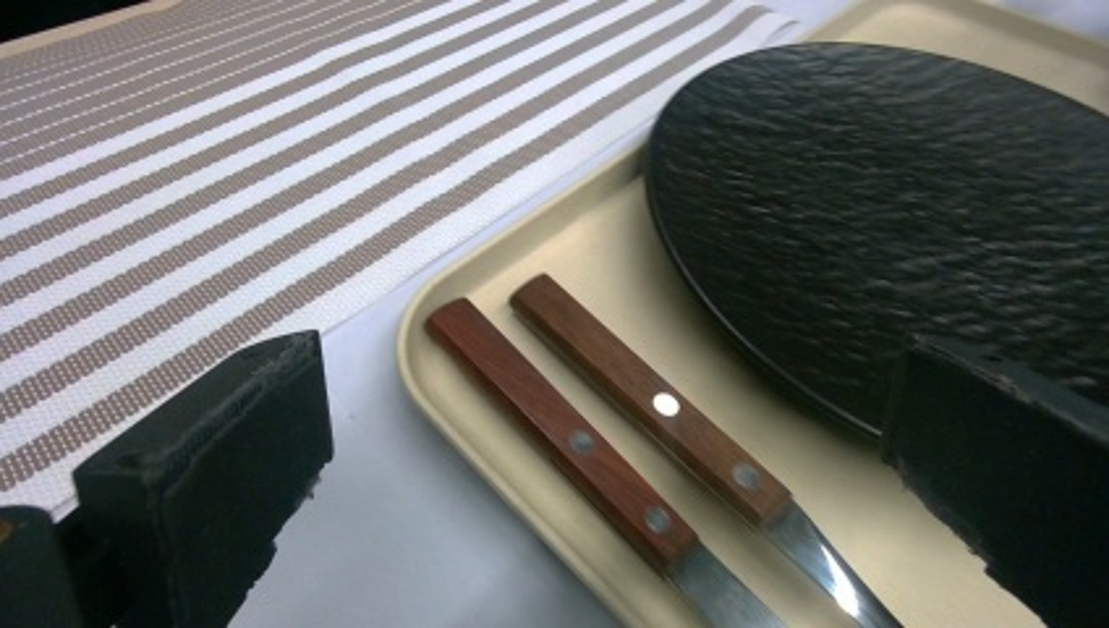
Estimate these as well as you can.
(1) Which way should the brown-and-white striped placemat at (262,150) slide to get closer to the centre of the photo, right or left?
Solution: right
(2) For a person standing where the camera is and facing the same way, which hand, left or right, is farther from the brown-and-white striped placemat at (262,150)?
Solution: right
